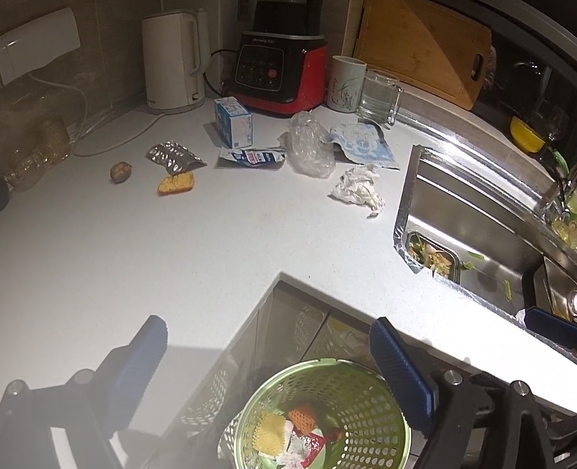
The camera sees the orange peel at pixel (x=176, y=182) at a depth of 37.6 cm.
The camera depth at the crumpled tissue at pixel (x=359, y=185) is 38.6 cm.
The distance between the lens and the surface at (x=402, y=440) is 30.6 cm.
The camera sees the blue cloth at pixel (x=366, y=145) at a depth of 50.8 cm.
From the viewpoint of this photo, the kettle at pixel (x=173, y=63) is 47.2 cm away.
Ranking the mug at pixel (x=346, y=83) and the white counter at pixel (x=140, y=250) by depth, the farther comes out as the mug.
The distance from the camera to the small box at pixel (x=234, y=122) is 42.0 cm.
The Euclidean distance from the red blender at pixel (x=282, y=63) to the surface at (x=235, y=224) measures 37.9 cm.
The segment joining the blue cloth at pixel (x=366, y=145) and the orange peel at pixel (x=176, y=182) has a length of 35.9 cm.
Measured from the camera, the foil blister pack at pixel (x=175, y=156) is 40.4 cm away.
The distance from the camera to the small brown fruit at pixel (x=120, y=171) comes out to 36.3 cm.
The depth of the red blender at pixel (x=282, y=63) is 48.9 cm.
